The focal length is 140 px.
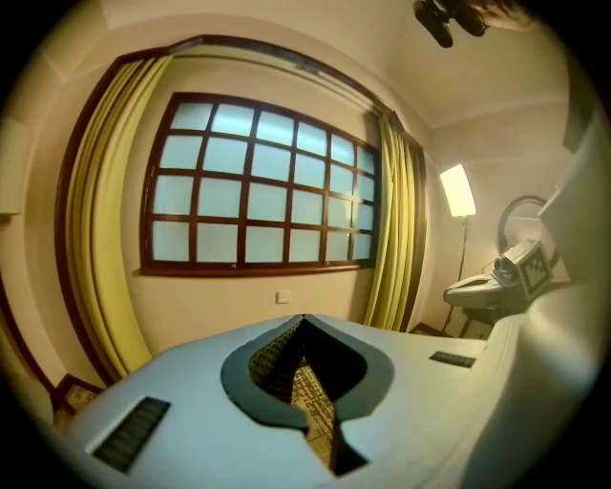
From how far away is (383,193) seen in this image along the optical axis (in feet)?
3.777

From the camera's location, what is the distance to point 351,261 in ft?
3.983

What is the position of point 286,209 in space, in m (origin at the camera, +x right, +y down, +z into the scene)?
(-0.110, -0.202, 0.942)

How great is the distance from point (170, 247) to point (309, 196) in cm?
95.2

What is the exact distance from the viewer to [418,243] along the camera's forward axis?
1.281 meters

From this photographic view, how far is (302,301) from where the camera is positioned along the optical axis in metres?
1.033

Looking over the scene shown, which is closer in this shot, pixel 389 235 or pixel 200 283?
pixel 200 283

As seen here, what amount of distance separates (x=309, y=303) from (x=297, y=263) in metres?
0.346

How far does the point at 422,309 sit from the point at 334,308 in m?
1.358

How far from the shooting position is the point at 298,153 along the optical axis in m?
0.924

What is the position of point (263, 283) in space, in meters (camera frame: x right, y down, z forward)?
(-0.262, 0.282, 0.897)

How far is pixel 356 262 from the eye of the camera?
1240mm

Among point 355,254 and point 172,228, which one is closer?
point 172,228

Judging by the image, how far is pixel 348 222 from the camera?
1.172 meters

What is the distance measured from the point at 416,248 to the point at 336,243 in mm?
950

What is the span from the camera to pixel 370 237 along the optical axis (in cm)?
130.9

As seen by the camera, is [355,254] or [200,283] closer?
[200,283]
